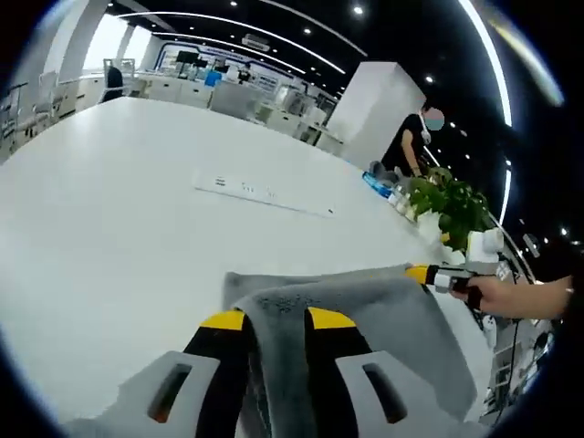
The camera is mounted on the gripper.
From this vantage point, how far off is the spot at pixel (186, 181)? Measure in centimeters. A rough figure will do. Answer in a sentence.
Answer:
The camera is 23 centimeters from the spot at pixel (186, 181).
Distance of the spot at pixel (439, 127) from the lens? Measure in centimeters. A rough figure will do. Answer in a sentence.
Answer:
The depth is 105 centimeters.
Figure out the depth difference between the spot at pixel (226, 173) and the closer spot at pixel (259, 337)
Measure in centimeters. A rough figure will do. Answer in a sentence.
Answer:
The spot at pixel (226, 173) is farther by 19 centimeters.
